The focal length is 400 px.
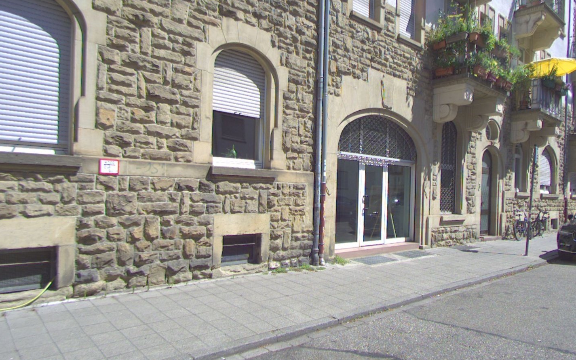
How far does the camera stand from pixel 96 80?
17.8 feet

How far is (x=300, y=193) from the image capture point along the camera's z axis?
25.5 feet

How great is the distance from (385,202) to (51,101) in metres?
7.63

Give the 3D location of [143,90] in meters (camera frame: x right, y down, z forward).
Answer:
(-2.07, -1.23, 5.82)

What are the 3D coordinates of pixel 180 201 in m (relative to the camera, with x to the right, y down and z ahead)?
(-1.64, 0.33, 6.16)

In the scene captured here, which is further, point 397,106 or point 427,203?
point 427,203

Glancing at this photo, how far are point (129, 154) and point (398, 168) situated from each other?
8.25m

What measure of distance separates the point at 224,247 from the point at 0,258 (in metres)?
3.10

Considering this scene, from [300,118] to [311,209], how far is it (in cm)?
173

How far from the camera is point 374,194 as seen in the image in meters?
10.8

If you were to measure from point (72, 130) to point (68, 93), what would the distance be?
0.49 meters

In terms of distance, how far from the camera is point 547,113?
47.3ft

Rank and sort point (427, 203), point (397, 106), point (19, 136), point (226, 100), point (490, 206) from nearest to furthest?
point (19, 136) → point (226, 100) → point (397, 106) → point (427, 203) → point (490, 206)

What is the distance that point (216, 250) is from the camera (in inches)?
258

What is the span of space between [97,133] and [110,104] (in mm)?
432

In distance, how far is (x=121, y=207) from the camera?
5.54m

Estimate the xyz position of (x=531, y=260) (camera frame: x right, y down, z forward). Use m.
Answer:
(6.14, 1.95, 9.97)

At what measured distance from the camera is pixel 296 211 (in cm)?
769

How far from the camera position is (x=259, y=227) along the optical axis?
23.3 ft

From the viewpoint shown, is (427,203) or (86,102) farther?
(427,203)

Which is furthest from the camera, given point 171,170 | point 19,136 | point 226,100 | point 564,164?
point 564,164

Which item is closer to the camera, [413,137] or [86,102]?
[86,102]

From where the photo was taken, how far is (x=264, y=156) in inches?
298
